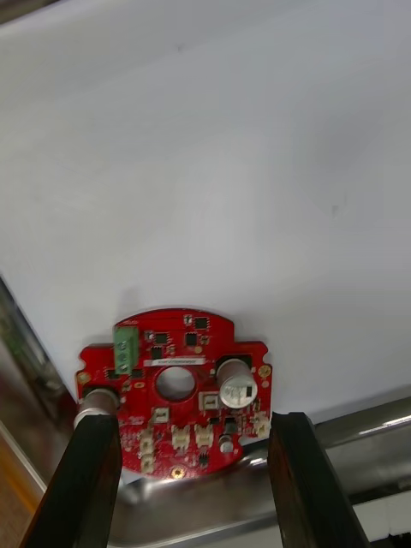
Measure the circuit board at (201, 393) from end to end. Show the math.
True size ≈ 9.1 cm
Edge pixels: (77, 393), (271, 393)
Apparent size = 271 - 77 = 194 px
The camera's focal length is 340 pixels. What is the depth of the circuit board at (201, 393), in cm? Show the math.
Depth = focal length × true size / apparent size = 340 × 9.1 / 194 = 15.9 cm
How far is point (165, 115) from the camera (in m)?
0.12
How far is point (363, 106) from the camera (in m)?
0.13
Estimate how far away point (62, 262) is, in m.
0.14
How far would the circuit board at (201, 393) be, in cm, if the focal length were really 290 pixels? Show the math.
Depth = focal length × true size / apparent size = 290 × 9.1 / 194 = 13.6 cm
